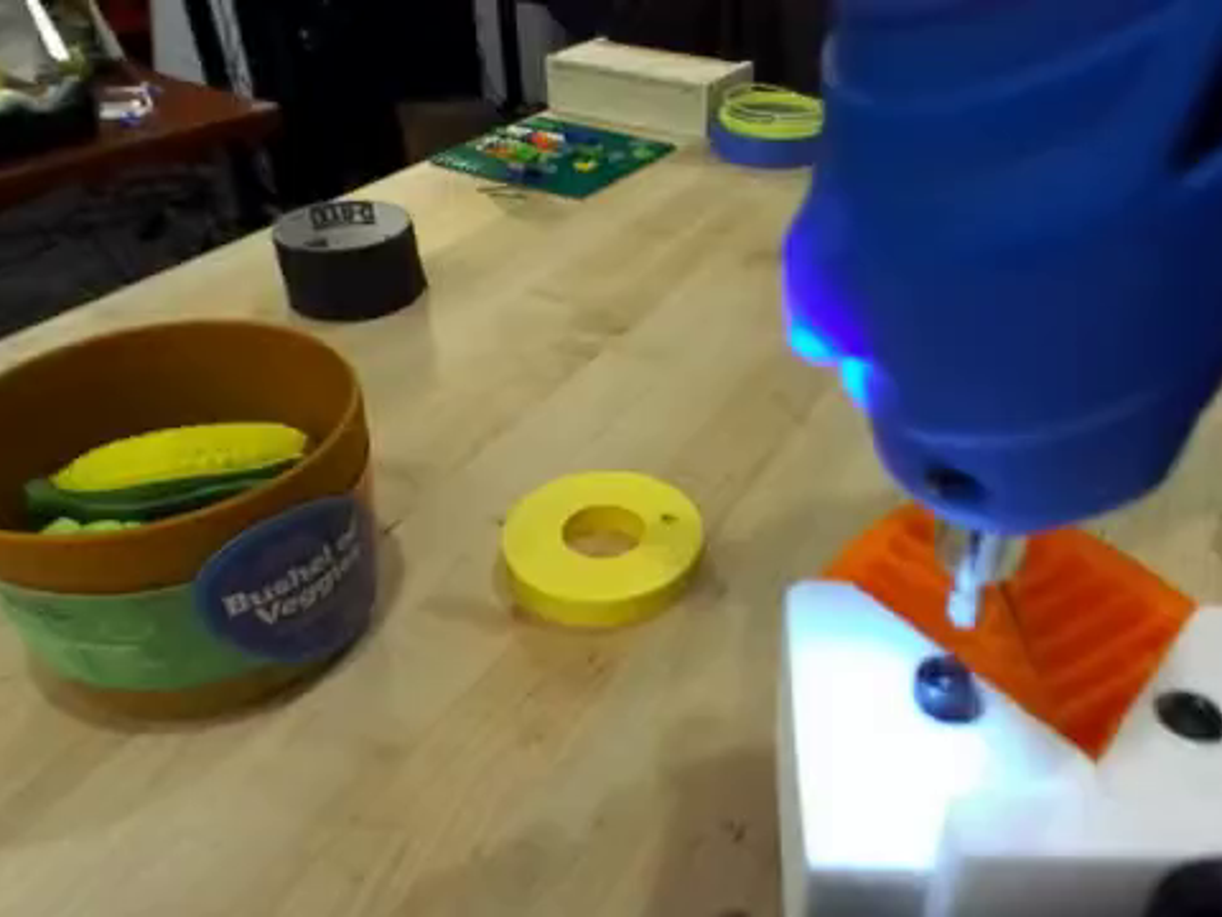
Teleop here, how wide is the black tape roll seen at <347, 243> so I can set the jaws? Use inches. 3.3 in
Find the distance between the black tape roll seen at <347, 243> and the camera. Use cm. 58.2 cm
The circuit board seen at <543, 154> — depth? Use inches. 33.0 in
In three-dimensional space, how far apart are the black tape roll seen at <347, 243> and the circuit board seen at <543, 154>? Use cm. 30.0 cm
